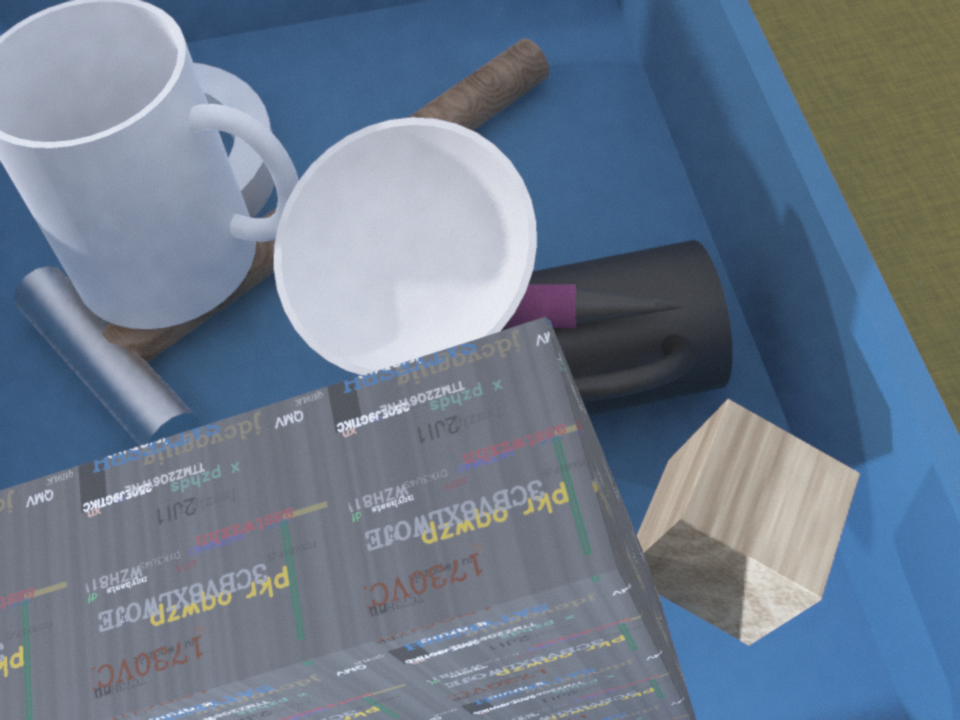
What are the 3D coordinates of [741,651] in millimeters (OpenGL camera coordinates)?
(105, -117, -496)

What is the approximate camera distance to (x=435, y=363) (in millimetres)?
261

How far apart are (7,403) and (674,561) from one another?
330mm

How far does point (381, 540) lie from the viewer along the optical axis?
24.7 cm

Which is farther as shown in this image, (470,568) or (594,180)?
(594,180)

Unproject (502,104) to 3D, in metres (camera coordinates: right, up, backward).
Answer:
(0.012, 0.133, -0.640)

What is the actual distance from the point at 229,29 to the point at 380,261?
26.4cm

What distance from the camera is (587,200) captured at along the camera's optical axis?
62.2 centimetres

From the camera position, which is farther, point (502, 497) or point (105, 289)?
point (105, 289)

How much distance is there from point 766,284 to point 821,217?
0.261 feet

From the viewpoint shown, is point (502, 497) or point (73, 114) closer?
point (502, 497)

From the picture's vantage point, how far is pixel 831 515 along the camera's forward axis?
398 mm

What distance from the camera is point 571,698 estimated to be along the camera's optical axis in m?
0.315

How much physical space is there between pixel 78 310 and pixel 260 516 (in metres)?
0.343

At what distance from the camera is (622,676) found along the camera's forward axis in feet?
1.006

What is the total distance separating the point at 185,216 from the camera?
1.673 ft

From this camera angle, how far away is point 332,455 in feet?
0.845

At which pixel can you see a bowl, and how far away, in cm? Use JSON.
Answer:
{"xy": [404, 244], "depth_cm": 49.2}
